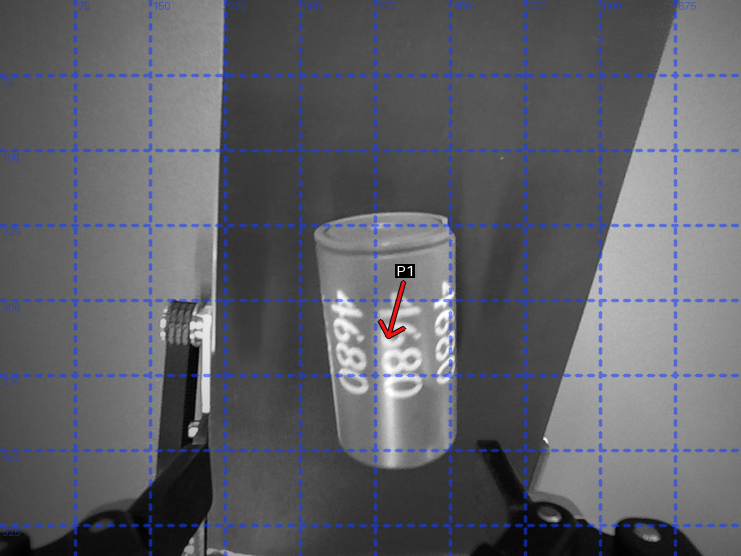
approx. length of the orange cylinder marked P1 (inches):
3.4
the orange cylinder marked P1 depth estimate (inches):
5.3
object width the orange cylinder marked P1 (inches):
1.6
